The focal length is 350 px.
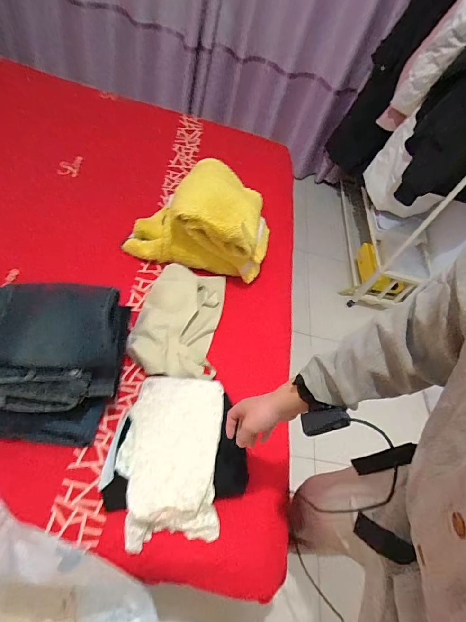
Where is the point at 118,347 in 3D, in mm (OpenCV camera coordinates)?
(-264, 85, 801)

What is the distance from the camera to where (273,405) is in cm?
57.6

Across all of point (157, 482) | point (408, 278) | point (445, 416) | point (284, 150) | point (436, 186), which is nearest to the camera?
point (445, 416)

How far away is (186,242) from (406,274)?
1.393 metres

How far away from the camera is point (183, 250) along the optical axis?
3.619ft

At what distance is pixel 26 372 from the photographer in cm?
71.2

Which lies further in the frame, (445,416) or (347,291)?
(347,291)

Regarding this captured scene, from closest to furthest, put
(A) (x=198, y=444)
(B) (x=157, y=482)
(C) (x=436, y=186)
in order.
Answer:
(B) (x=157, y=482)
(A) (x=198, y=444)
(C) (x=436, y=186)

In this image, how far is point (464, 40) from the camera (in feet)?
5.324

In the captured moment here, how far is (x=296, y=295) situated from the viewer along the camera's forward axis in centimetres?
211.4

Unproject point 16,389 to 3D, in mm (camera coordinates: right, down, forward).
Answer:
(-442, 160, 707)

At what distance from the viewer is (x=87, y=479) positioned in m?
0.799

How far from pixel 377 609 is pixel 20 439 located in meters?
0.757

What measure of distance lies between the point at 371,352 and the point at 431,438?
0.132 metres

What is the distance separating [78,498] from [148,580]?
221 mm

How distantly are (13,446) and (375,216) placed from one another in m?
2.106

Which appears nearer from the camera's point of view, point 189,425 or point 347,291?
point 189,425

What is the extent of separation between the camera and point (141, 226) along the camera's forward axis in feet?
3.885

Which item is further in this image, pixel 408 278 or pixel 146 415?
pixel 408 278

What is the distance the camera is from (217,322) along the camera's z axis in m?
1.090

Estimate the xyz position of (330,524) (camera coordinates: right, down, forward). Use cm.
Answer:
(20.1, 44.1, 71.6)

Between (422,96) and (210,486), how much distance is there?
2054 millimetres

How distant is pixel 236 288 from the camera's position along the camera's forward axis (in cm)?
116.5
